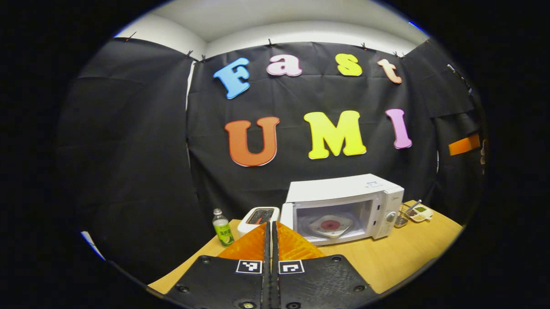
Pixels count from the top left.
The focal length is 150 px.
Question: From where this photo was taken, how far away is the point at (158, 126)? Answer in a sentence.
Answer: The camera sees the point at (158, 126) at a depth of 585mm.

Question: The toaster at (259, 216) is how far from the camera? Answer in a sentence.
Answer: The estimated depth of the toaster at (259, 216) from the camera is 488mm.

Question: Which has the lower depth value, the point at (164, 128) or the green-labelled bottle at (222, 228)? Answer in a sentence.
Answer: Comparing how far the point at (164, 128) and the green-labelled bottle at (222, 228) are from the camera, the nearer is the green-labelled bottle at (222, 228).

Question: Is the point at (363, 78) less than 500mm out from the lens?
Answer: No

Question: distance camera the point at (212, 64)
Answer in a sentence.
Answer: Seen from the camera, the point at (212, 64) lies at a depth of 824mm.

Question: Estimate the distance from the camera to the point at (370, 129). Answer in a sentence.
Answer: The camera is separated from the point at (370, 129) by 741mm.

